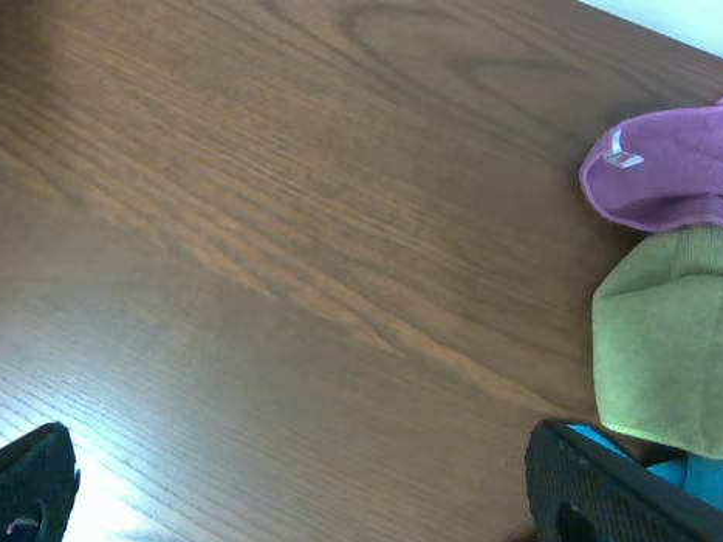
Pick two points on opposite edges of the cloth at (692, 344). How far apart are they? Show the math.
Actual span ≈ 15.9 cm
Endpoints: (692, 226), (692, 452)
Span in the image = 452 - 226 = 226 px
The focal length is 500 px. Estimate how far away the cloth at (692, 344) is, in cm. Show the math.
Depth = focal length * actual span / span in the image = 500 * 15.9 / 226 = 35.2 cm
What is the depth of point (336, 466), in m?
0.36
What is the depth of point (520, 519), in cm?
35.4
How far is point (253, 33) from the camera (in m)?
0.42
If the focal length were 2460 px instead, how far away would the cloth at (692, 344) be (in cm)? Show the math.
Depth = focal length * actual span / span in the image = 2460 * 15.9 / 226 = 173.1 cm
